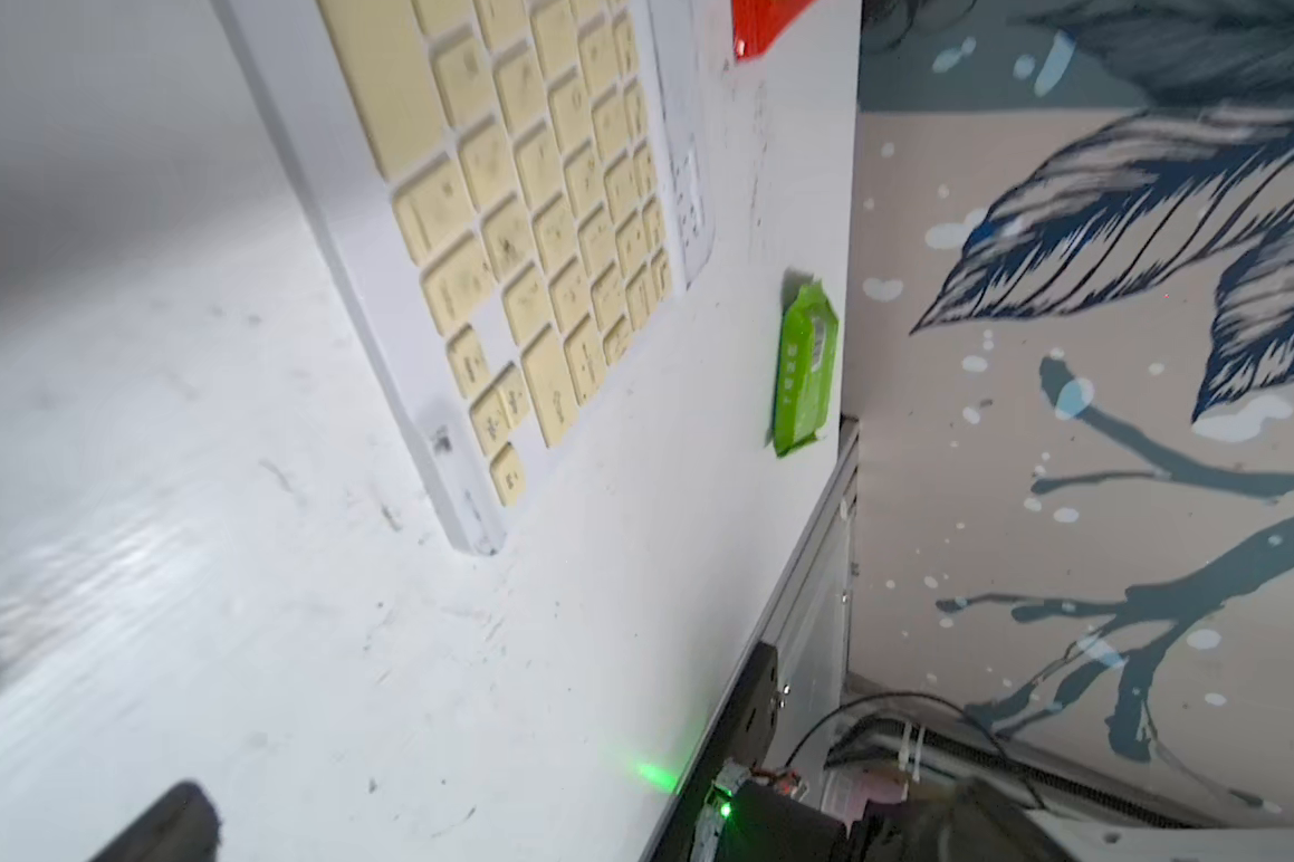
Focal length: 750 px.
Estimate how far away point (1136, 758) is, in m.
0.582
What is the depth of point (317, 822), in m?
0.157
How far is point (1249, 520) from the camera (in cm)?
45.9
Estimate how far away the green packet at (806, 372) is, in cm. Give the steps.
Real size ≈ 7.9 cm
Endpoints: (800, 446), (814, 282)
Size in pixels = √((814 − 800)² + (446 − 282)²) = 165 px
Distance from the camera = focal length × real size ÷ size in pixels = 750 × 7.9 ÷ 165 = 35.9 cm
